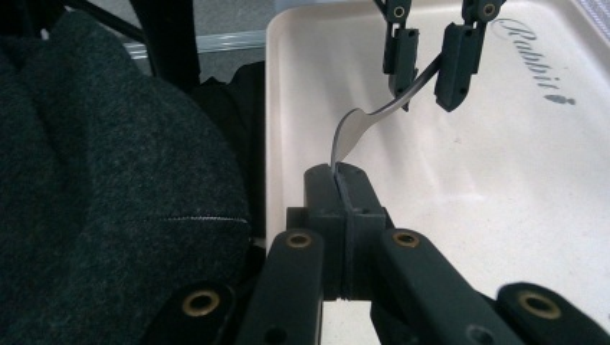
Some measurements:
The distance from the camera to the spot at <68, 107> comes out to 0.21 m.
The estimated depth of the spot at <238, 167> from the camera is 0.25 m.
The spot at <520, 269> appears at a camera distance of 0.18 m.
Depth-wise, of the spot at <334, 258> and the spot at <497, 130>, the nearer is the spot at <334, 258>.
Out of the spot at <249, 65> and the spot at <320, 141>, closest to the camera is the spot at <320, 141>.
